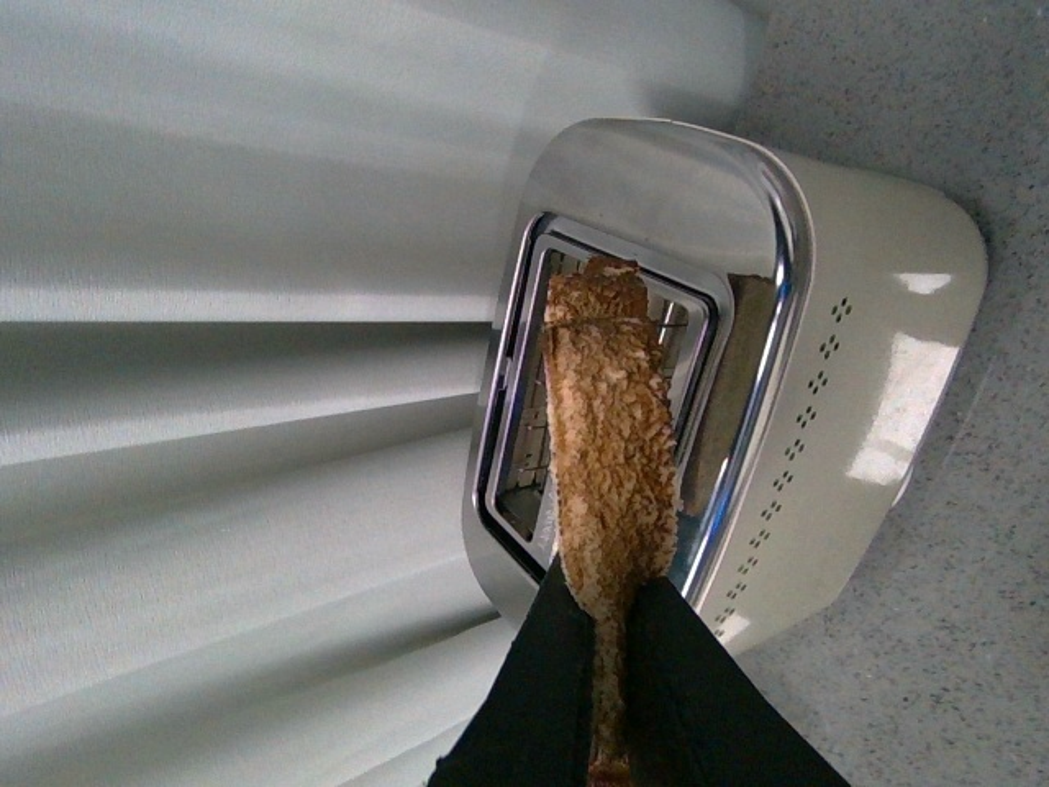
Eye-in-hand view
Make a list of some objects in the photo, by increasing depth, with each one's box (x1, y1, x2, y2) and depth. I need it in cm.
cream metal toaster: [464, 120, 985, 653], 21.1 cm
white curtain: [0, 0, 762, 787], 33.1 cm

